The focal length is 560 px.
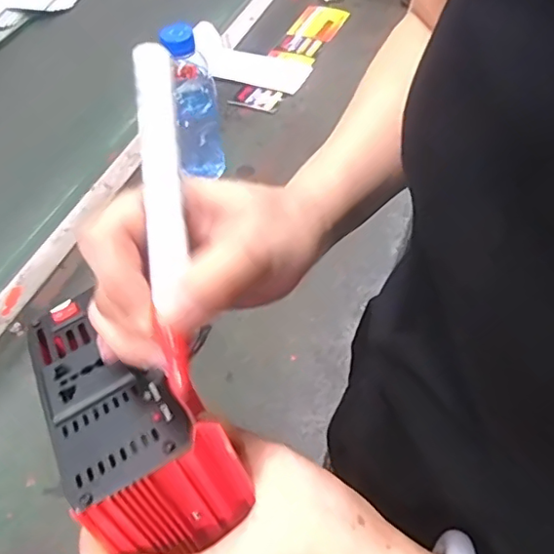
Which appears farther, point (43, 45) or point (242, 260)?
point (43, 45)

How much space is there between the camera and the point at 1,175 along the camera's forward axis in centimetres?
89.6

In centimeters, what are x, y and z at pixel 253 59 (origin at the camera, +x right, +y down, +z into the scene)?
(-4.2, -37.7, 97.9)

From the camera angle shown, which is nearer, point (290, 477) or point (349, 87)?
point (290, 477)

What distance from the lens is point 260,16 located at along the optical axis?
1.05 metres

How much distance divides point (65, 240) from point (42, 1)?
958mm

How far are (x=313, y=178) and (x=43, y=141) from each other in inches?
30.99

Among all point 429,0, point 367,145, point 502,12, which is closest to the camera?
point 502,12

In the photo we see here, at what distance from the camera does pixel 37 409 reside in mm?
569

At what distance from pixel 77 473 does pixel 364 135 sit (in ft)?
0.74

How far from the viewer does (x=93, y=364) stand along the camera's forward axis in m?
0.27

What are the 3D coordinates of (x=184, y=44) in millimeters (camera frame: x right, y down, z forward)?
(-104, -262, 636)

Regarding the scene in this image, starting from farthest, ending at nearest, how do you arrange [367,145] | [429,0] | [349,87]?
[349,87], [429,0], [367,145]

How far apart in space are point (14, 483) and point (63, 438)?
340 millimetres

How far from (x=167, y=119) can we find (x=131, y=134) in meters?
0.83

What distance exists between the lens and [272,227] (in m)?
0.24

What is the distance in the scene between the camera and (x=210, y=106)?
2.383 ft

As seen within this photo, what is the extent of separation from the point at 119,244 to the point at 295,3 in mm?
1029

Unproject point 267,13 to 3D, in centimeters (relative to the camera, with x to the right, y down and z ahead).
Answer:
(-1.8, -49.4, 106.2)

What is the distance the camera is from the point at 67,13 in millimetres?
1087

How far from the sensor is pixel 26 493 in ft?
1.71

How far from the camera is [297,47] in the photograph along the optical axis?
1.00m

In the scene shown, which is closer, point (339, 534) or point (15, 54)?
point (339, 534)
